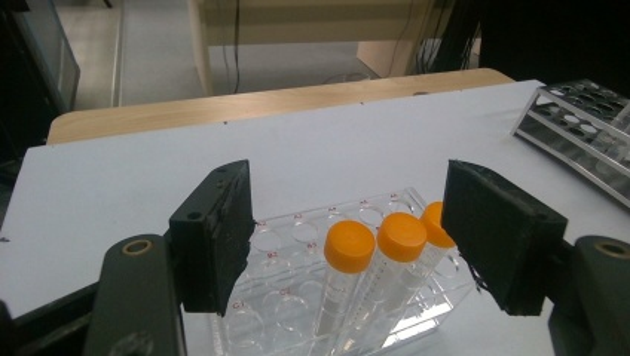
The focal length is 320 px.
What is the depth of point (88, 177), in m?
0.31
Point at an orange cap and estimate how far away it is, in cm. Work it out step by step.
Pixel: (348, 248)
Opposite edges: (340, 271), (356, 223)
Apparent span = √((356 - 340)² + (271 - 223)²) = 51 px
Actual span ≈ 2.1 cm
Depth = focal length × actual span / apparent span = 320 × 2.1 / 51 = 13.2 cm
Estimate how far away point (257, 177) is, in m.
0.34
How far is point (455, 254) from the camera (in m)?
0.20
